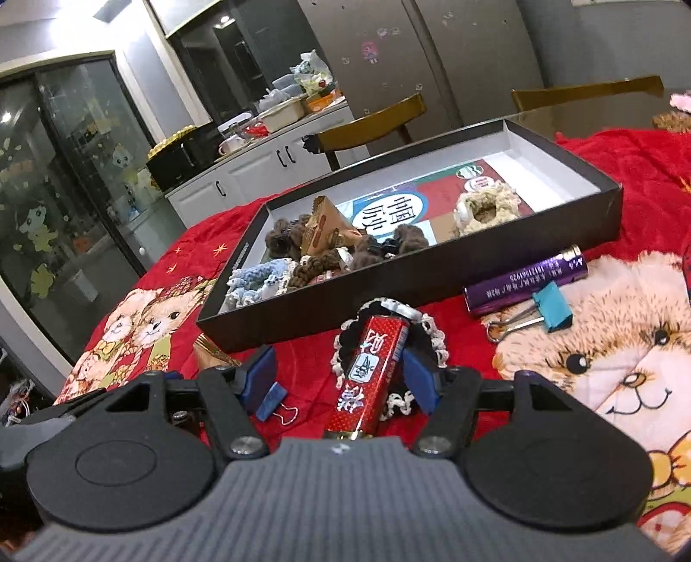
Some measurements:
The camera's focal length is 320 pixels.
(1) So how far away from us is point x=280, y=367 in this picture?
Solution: Approximately 21.9 cm.
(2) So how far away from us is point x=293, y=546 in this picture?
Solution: Approximately 3.2 cm.
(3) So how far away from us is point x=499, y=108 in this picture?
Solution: Approximately 119.7 cm.
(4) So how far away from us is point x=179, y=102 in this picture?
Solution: Approximately 196.2 cm.
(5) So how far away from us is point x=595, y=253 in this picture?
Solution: Approximately 16.2 cm.
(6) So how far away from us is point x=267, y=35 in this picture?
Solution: Approximately 173.0 cm.
